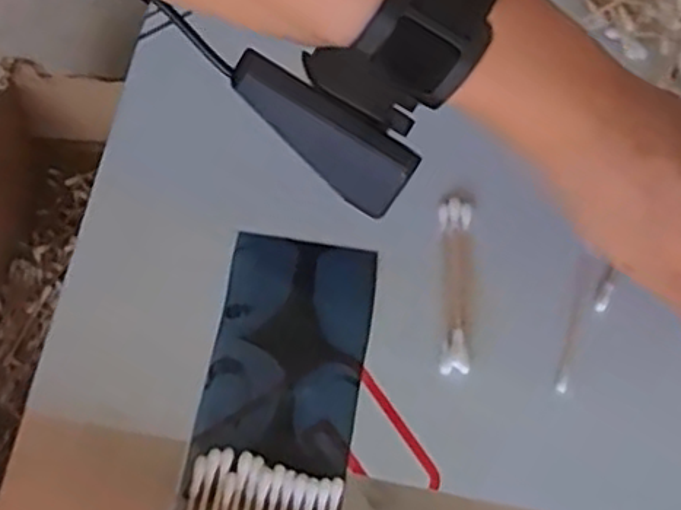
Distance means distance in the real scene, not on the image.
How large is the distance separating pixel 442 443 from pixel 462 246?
0.082m

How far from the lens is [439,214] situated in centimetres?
37.2

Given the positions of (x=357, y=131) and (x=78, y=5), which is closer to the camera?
(x=357, y=131)

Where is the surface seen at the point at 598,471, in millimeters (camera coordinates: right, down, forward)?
(99, 83, 344)

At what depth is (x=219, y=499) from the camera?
32.6cm

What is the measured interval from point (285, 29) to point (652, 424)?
0.212 meters

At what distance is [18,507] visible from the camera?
1.057 ft

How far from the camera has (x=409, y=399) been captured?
13.72 inches

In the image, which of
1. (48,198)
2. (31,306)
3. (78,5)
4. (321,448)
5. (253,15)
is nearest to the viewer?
(253,15)

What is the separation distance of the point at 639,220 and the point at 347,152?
100mm

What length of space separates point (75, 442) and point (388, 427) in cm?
12.0

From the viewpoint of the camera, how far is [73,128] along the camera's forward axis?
2.617ft

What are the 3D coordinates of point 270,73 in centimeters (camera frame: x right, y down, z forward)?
(-2.3, -6.1, 29.0)

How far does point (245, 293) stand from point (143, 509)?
0.092 metres

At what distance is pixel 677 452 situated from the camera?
34.8 cm

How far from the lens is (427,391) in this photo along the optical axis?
1.152 ft

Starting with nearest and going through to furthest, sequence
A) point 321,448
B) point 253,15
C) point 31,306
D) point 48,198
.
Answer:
point 253,15
point 321,448
point 31,306
point 48,198

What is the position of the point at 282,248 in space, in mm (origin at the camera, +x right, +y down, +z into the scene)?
(-25, -3, 366)

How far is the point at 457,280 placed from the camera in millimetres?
367

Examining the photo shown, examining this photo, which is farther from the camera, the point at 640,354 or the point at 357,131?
the point at 640,354

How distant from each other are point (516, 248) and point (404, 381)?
0.242 ft

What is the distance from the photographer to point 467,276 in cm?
36.7

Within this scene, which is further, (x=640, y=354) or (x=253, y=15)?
(x=640, y=354)
